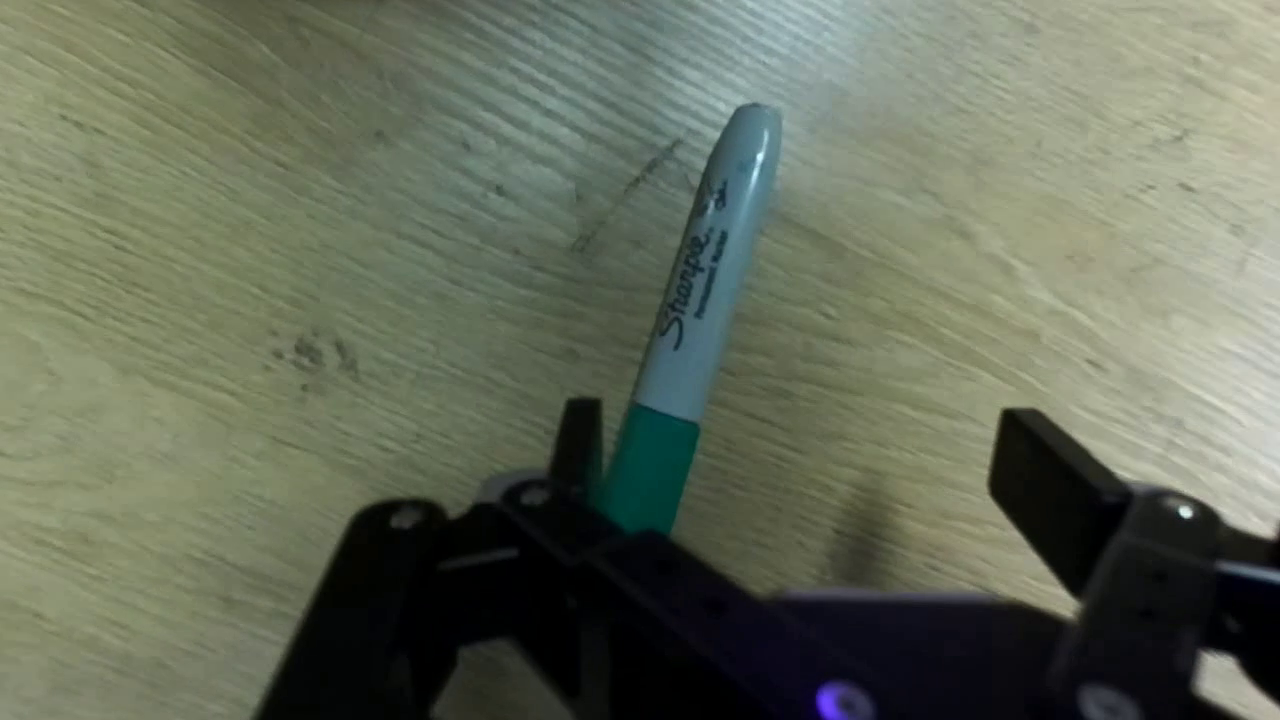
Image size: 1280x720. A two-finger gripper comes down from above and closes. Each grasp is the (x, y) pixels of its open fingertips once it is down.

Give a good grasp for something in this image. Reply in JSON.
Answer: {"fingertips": [[624, 284], [768, 329]]}

